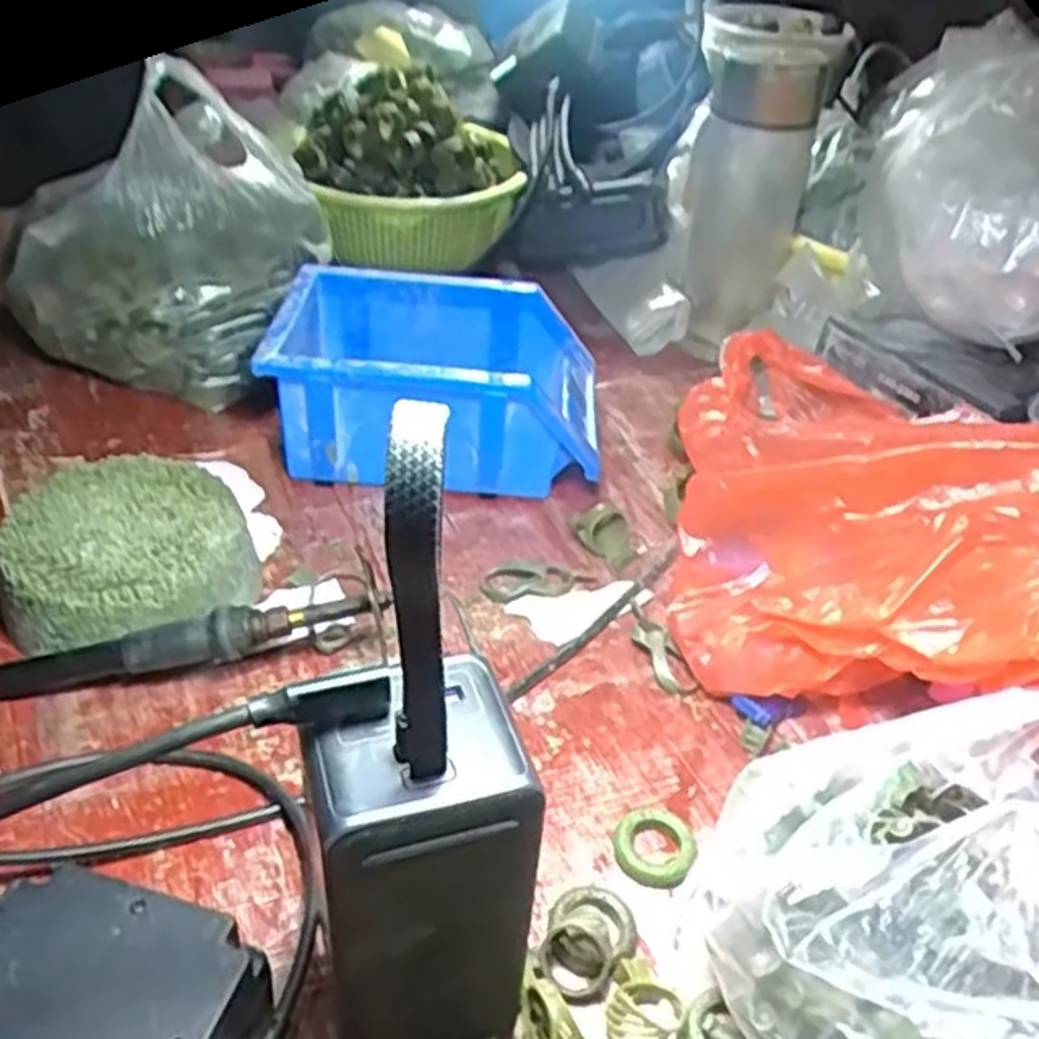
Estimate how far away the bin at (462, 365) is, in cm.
56.0
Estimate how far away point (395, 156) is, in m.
0.696
